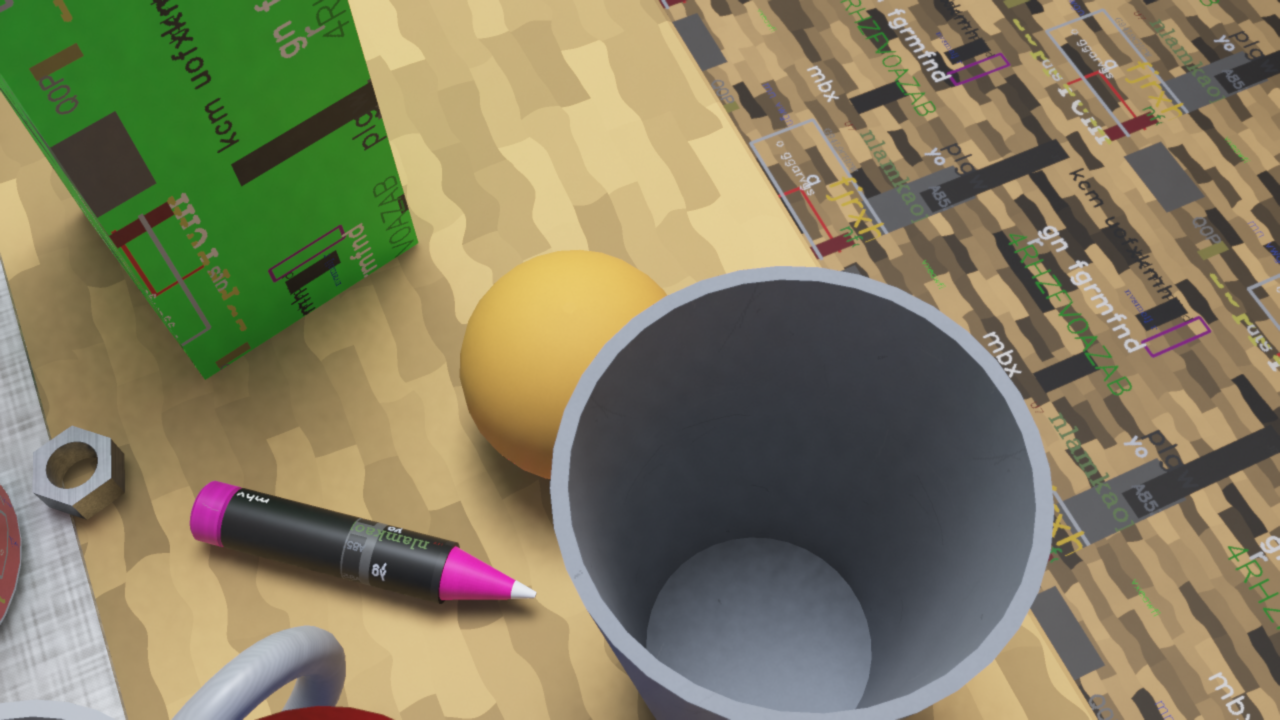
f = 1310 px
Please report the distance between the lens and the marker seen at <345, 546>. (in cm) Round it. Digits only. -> 32
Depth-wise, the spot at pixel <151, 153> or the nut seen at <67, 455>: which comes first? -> spot at pixel <151, 153>
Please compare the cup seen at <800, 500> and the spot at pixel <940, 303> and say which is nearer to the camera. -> cup seen at <800, 500>
